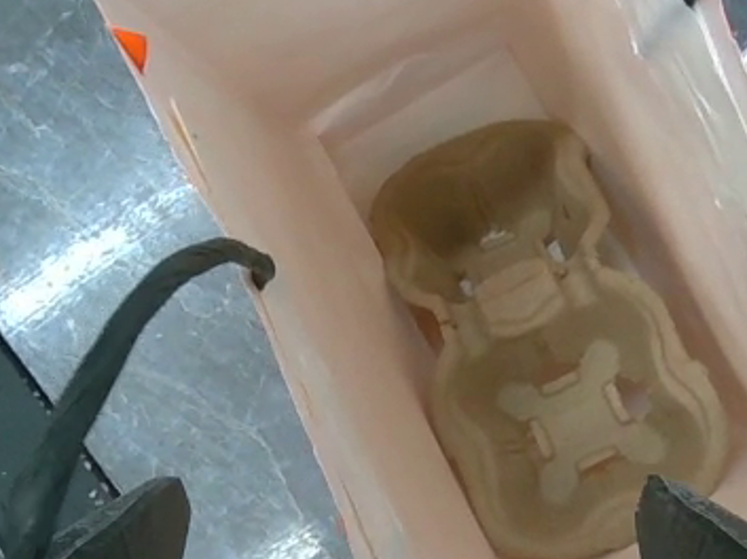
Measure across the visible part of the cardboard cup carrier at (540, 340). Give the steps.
Physical size ≈ 9.6 cm
Endpoints: (429, 395), (650, 288)
Size in pixels = √((650 − 429)² + (395 − 288)²) = 246 px
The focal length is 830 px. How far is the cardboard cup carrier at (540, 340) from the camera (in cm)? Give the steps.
Distance from the camera = focal length × physical size / size in pixels = 830 × 9.6 / 246 = 32.4 cm
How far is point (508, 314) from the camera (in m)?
0.334
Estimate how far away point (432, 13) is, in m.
0.310
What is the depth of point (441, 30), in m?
0.336
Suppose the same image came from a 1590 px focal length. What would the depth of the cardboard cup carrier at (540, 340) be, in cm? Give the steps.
Distance from the camera = focal length × physical size / size in pixels = 1590 × 9.6 / 246 = 62.0 cm
